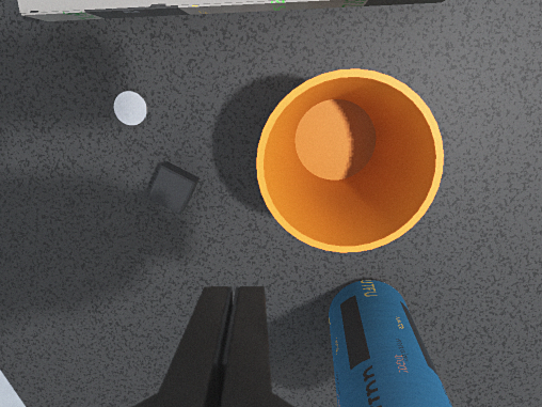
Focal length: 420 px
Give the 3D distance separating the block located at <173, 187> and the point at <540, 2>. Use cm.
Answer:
~23.4 cm
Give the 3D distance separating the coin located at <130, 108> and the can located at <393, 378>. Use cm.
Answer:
~21.1 cm
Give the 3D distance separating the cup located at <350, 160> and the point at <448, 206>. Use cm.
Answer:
~7.1 cm
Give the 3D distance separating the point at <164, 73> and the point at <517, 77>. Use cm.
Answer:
~20.8 cm
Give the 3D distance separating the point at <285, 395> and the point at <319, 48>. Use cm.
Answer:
~24.6 cm
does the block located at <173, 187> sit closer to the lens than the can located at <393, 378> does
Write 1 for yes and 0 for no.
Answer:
0
